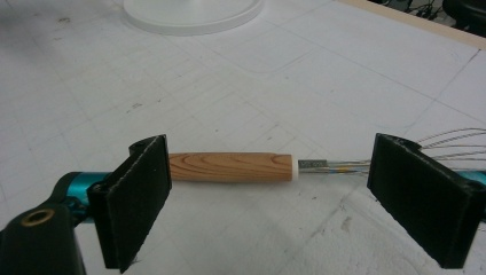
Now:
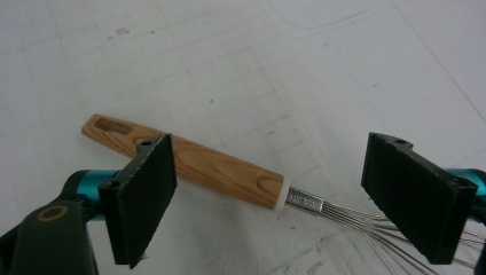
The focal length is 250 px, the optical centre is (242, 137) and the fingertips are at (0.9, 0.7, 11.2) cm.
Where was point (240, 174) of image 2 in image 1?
[257, 158]
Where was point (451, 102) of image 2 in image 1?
[389, 87]
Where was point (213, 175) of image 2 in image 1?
[236, 165]
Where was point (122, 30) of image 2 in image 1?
[136, 104]
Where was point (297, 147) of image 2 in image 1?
[293, 142]
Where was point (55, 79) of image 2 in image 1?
[90, 147]
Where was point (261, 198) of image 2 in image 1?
[280, 170]
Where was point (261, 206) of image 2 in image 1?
[282, 181]
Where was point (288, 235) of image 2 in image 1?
[313, 204]
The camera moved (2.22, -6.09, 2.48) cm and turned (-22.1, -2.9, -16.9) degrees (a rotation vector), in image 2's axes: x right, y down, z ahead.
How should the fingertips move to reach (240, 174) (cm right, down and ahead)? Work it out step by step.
Same point in image 1: (257, 158)
Lens distortion: small
Without the rotation = (257, 158) rotated by (22.1, 2.9, 16.9) degrees = (278, 66)
Disparity in y = 66 - 174 = -108 px
Pixels from centre = 66 - 137 = -71 px
Depth = (focal length * move down - pixels from centre * move ahead) / disparity = (250 * (-6.09) - (-71) * 2.48) / (-108) = (-1522.5 - (-176.08)) / (-108) = -1346.42 / (-108) = 12.5 cm
Right of the camera = (x - centre x) * depth / focal length = (240 - 242) * 12.5 / 250 = -0.1 cm
Down from the camera = (y - centre y) * depth / focal length = (174 - 137) * 12.5 / 250 = 1.9 cm
Offset = (right, down, depth) - fingertips = (-0.1, 1.9, 12.5) - (0.9, 0.7, 11.2) = (-1.0, 1.2, 1.3) cm
Between the fingers? maybe
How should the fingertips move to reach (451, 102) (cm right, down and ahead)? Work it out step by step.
Same point in image 1: (389, 87)
Lens distortion: small
Without the rotation = (389, 87) rotated by (22.1, 2.9, 16.9) degrees = (453, 29)
Disparity in y = 29 - 102 = -73 px
Pixels from centre = 29 - 137 = -108 px
Depth = (focal length * move down - pixels from centre * move ahead) / disparity = (250 * (-6.09) - (-108) * 2.48) / (-73) = (-1522.5 - (-267.84)) / (-73) = -1254.66 / (-73) = 17.2 cm
Right of the camera = (x - centre x) * depth / focal length = (451 - 242) * 17.2 / 250 = 14.4 cm
Down from the camera = (y - centre y) * depth / focal length = (102 - 137) * 17.2 / 250 = -2.4 cm
Offset = (right, down, depth) - fingertips = (14.4, -2.4, 17.2) - (0.9, 0.7, 11.2) = (13.5, -3.1, 6.0) cm
Between the fingers? no
